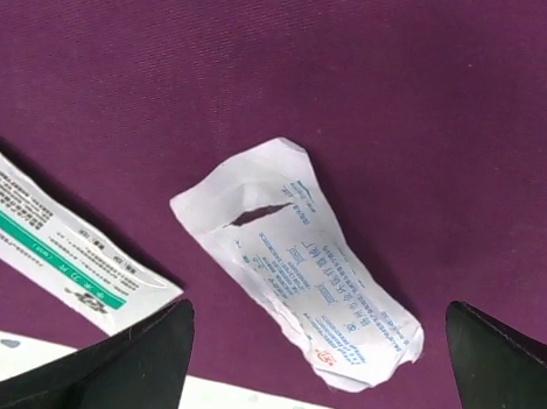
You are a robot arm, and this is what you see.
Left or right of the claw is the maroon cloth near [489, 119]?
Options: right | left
right
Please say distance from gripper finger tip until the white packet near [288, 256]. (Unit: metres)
0.022 meters
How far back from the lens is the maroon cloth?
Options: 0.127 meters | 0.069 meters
0.127 meters
